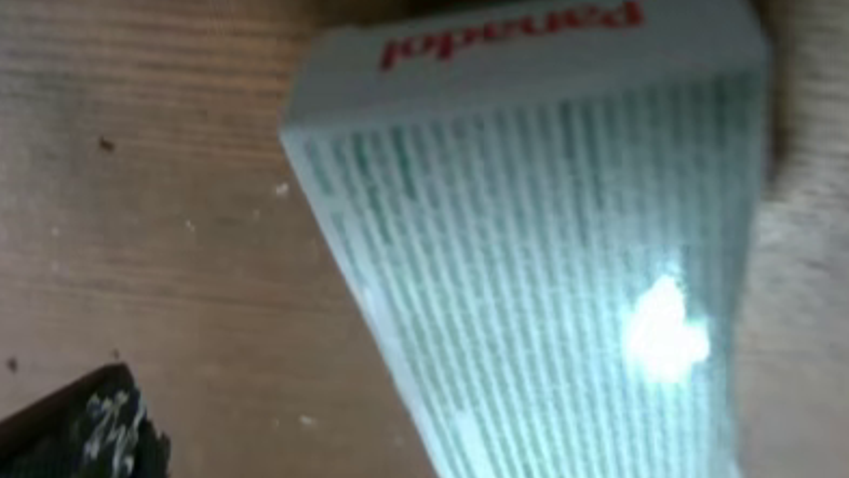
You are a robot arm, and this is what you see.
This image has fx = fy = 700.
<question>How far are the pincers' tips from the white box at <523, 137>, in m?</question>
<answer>0.043 m</answer>
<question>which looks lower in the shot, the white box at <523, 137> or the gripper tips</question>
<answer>the gripper tips</answer>
